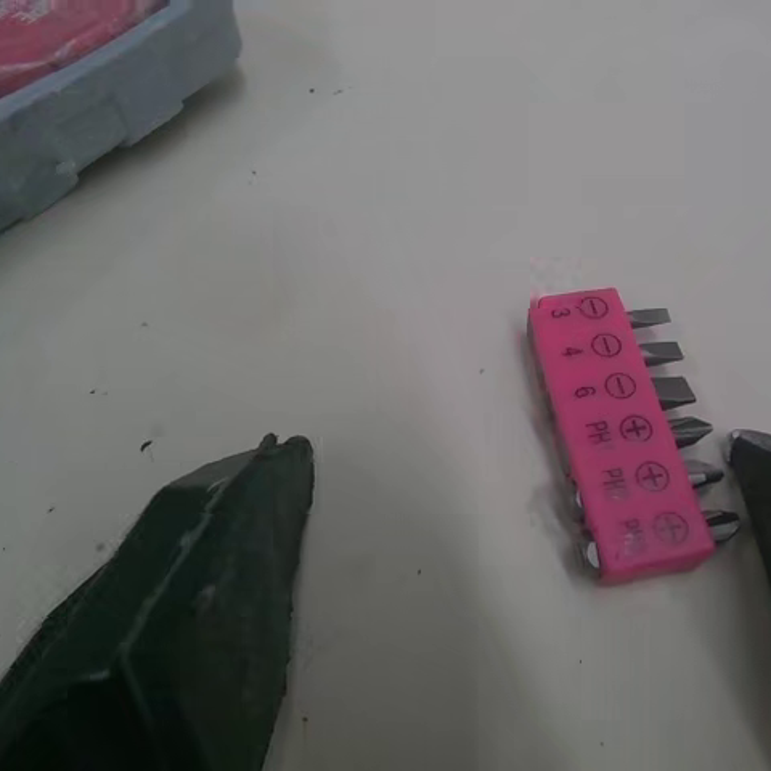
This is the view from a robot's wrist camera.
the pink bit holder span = 0.046 m
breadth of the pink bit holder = 0.016 m
